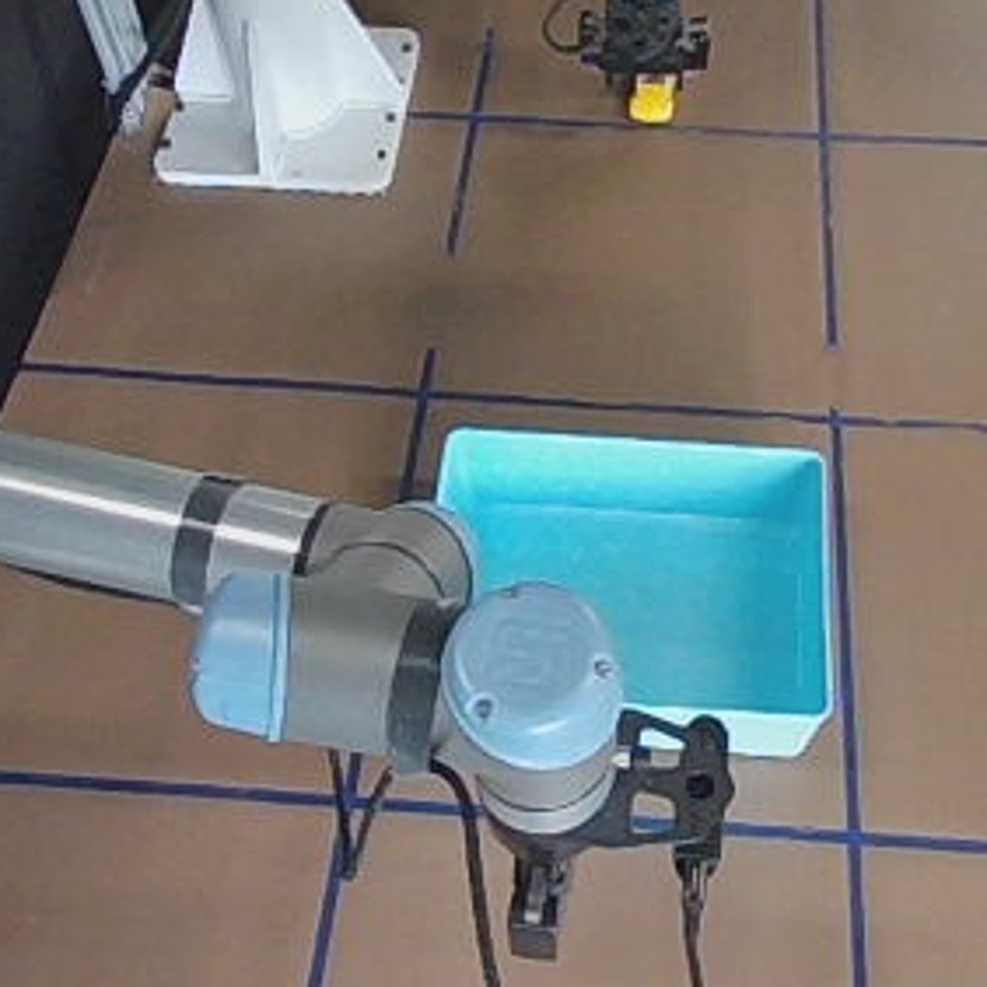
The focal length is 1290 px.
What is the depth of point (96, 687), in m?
1.079
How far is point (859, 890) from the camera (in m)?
0.984
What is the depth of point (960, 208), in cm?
140.2
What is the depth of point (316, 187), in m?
1.410
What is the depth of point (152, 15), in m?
1.406
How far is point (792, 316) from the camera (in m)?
1.309
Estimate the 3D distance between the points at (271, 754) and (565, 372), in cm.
45.5
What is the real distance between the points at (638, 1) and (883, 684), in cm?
70.6
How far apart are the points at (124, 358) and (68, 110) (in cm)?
45.1
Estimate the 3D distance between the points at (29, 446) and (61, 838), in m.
0.422
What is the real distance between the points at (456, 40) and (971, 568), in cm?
88.5
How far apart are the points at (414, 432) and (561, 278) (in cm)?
23.8
